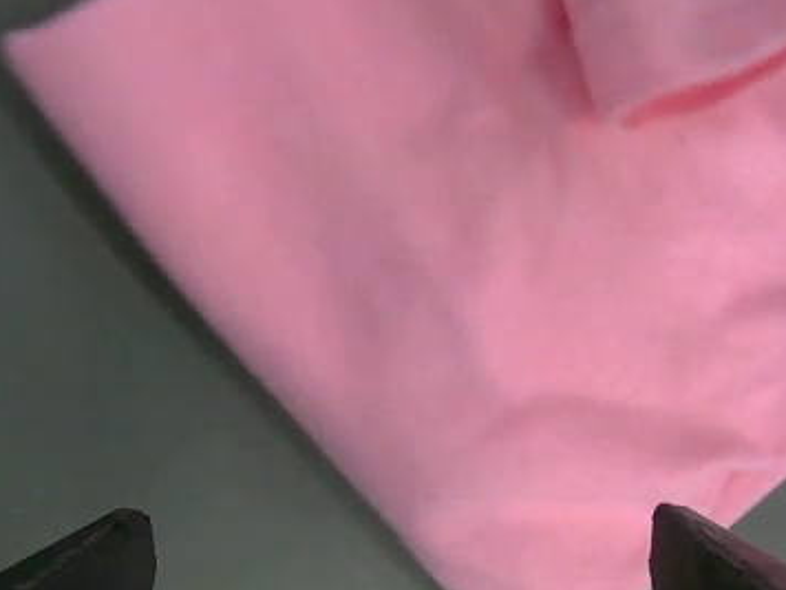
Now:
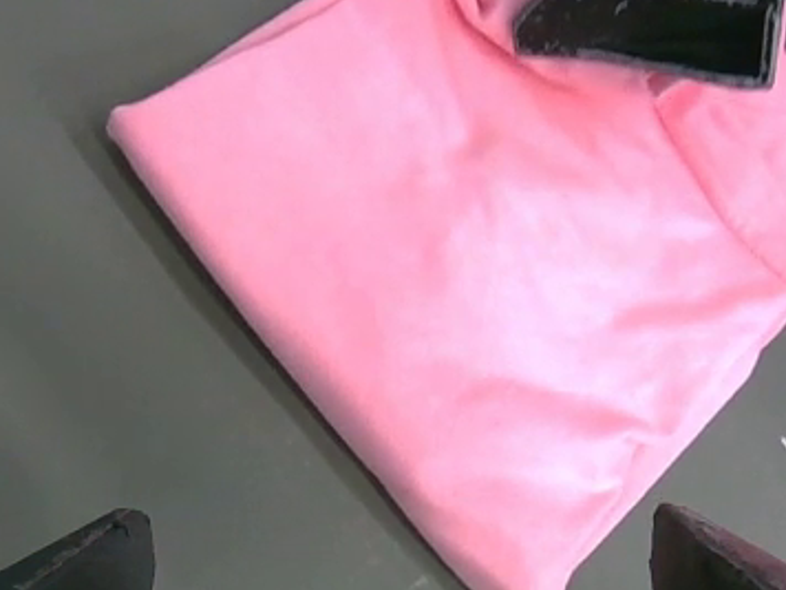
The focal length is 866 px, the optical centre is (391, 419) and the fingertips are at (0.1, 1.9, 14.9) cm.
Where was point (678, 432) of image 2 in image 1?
out of view
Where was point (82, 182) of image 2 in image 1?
out of view
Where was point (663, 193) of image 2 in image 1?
out of view
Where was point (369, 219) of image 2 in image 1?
[382, 182]
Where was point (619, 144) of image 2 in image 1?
[780, 53]
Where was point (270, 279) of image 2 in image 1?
[241, 272]
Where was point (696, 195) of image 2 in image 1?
out of view
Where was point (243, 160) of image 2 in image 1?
[200, 102]
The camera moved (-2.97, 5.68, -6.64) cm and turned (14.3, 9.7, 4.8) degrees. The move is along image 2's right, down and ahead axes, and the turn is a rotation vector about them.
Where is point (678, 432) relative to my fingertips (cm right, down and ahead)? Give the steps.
Same point in image 1: out of view, so can't triangulate
Depth by eye ≈ 31.1 cm
Right of the camera = (x − centre x) × depth / focal length = (678 − 391) × 31.1 / 866 = 10.3 cm
Down from the camera = (y − centre y) × depth / focal length = (432 − 419) × 31.1 / 866 = 0.5 cm
From the fingertips = (right, down, depth) − fingertips = (10.3, 0.5, 31.1) − (0.1, 1.9, 14.9) = (10.2, -1.4, 16.2) cm
Would the fingertips close on that exact spot? no
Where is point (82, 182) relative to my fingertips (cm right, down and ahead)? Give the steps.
Same point in image 1: out of view, so can't triangulate
Depth by eye ≈ 23.3 cm
Right of the camera = (x − centre x) × depth / focal length = (82 − 391) × 23.3 / 866 = -8.3 cm
Down from the camera = (y − centre y) × depth / focal length = (182 − 419) × 23.3 / 866 = -6.4 cm
From the fingertips = (right, down, depth) − fingertips = (-8.3, -6.4, 23.3) − (0.1, 1.9, 14.9) = (-8.4, -8.3, 8.4) cm
Would the fingertips close on that exact spot? no
